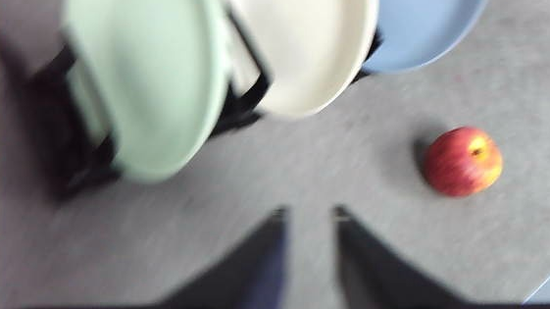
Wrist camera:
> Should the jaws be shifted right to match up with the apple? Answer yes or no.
Yes
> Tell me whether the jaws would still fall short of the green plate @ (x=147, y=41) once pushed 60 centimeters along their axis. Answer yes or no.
No
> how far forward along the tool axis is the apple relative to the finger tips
30.3 centimeters
